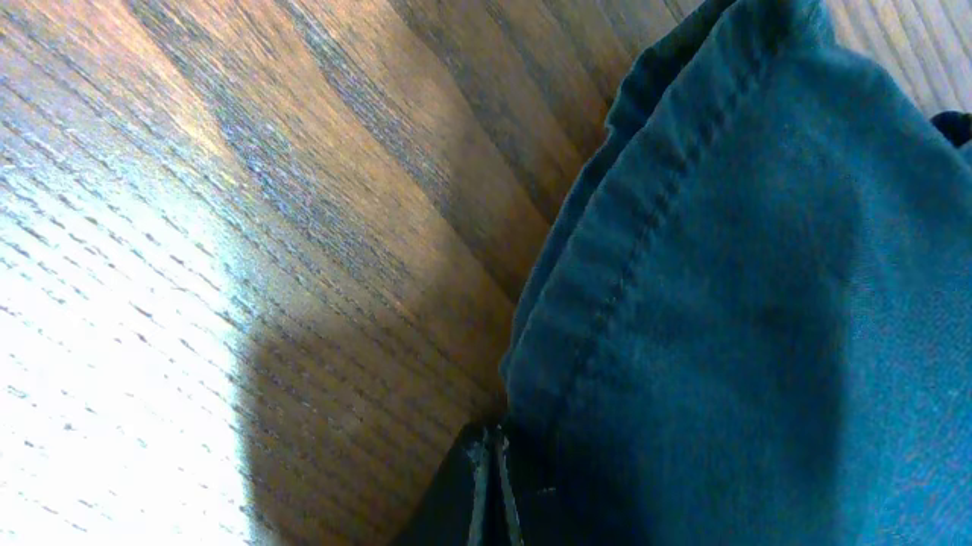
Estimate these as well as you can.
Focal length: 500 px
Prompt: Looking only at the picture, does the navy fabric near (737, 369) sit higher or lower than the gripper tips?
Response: Higher.

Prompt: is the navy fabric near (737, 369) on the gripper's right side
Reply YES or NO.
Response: YES.

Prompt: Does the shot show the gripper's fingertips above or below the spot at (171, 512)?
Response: Above.

